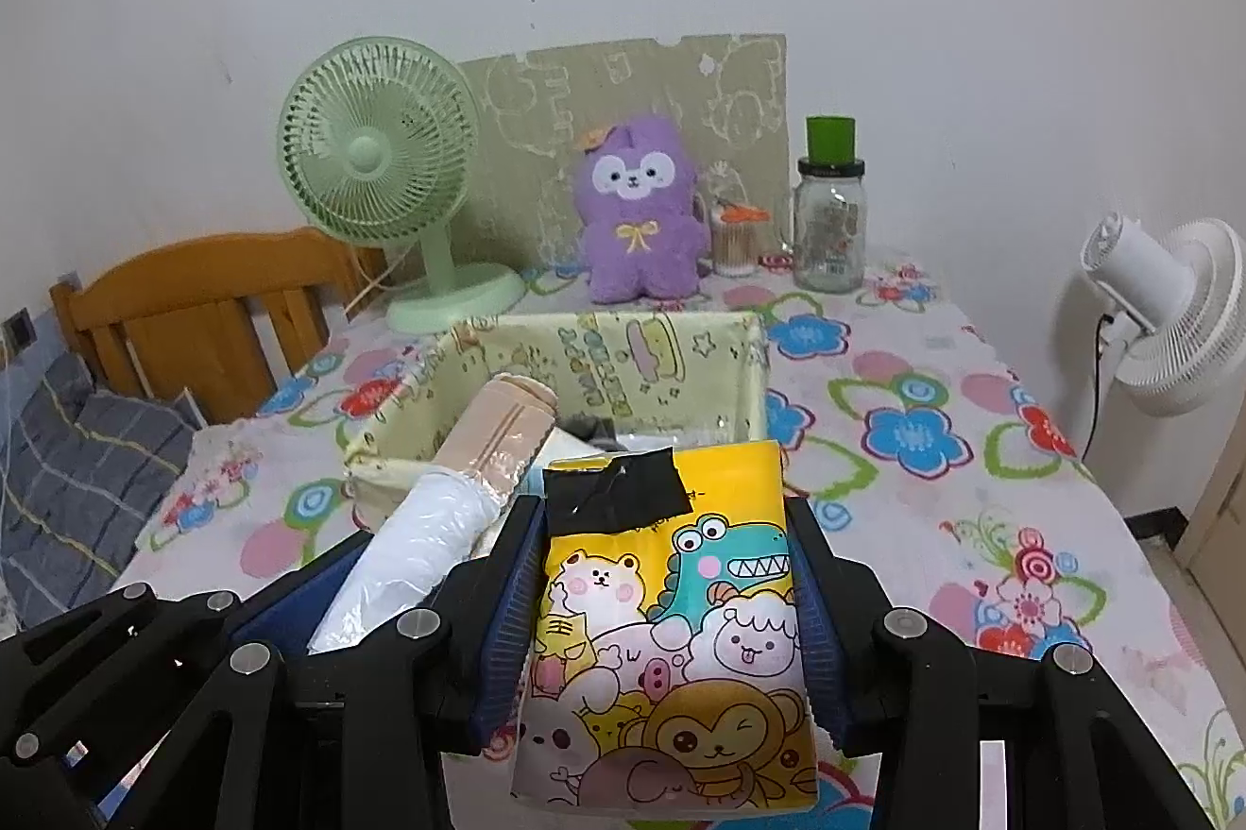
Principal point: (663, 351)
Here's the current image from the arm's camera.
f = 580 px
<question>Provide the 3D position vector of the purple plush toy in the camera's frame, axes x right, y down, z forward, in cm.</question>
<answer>(-1.9, -13.0, 59.5)</answer>
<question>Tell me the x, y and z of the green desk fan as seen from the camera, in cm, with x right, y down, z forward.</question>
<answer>(-25.7, -21.9, 45.6)</answer>
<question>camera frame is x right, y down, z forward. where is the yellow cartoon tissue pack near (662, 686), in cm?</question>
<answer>(0.0, 5.4, 8.6)</answer>
